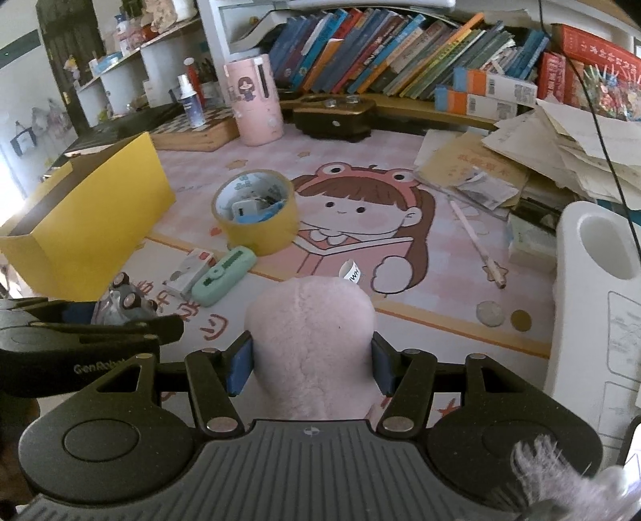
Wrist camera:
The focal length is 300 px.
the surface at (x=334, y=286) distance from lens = 13.5 cm
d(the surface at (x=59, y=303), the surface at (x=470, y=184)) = 42.7 cm
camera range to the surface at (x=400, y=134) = 45.6 cm
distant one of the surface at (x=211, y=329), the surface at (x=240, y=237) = The surface at (x=240, y=237)
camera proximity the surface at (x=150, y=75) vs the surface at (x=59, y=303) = The surface at (x=59, y=303)
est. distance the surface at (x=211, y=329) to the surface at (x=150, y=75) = 95.7 cm
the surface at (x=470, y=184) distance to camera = 31.6 cm
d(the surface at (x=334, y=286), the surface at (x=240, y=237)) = 16.8 cm
